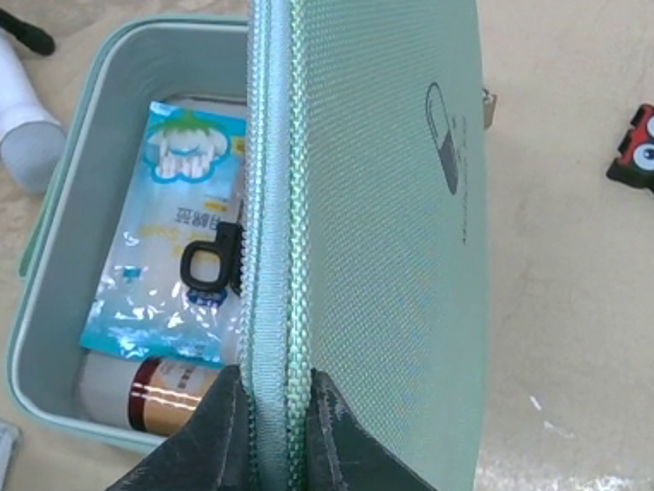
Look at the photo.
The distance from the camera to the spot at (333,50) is 15.0 cm.
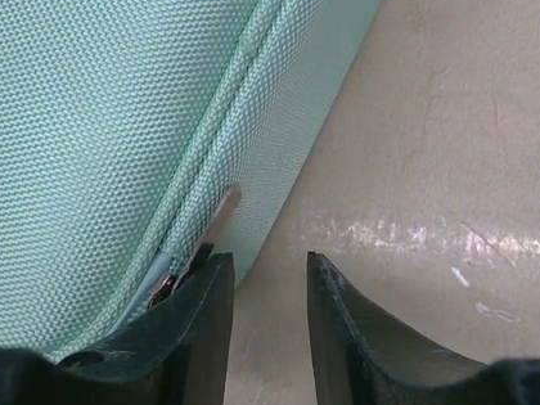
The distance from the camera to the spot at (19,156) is 12.6 cm.
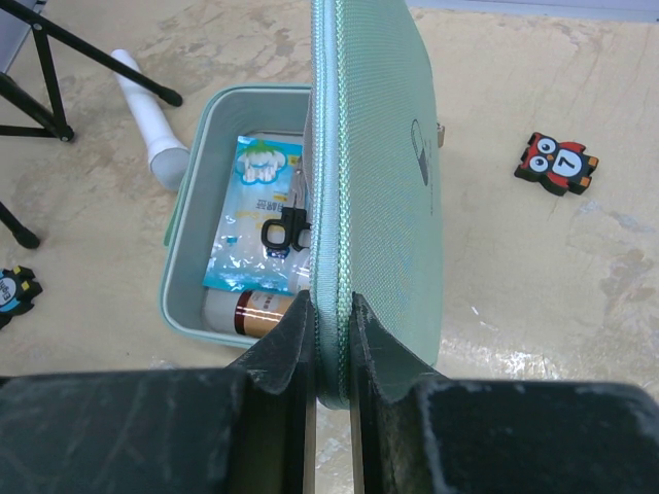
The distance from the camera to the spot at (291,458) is 6.4 cm.
